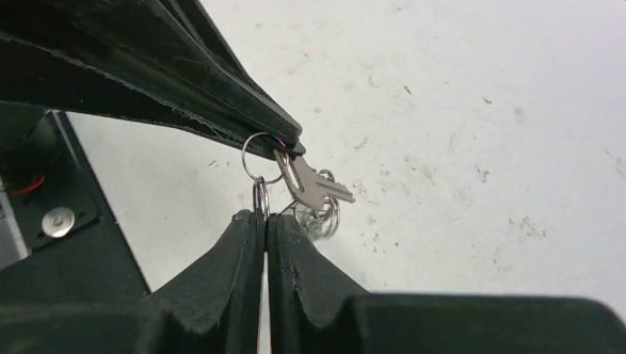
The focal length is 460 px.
Question: Find the distance between the surface at (624, 337) and the camera. Answer in centimeters. Just the number.
Answer: 3.4

Question: How far is the surface at (185, 21) from where the picture was taken, in centimeters? Just the number.
Answer: 15.1

Question: Depth reading at the surface at (41, 159), in centimeters? Just the number.
Answer: 42.1

Question: Which one is farther, camera-wise: the surface at (561, 35) or the surface at (298, 324)?
Answer: surface at (561, 35)

Question: Given the surface at (39, 74) and the surface at (375, 206), return the one farther from the camera.
Answer: surface at (375, 206)

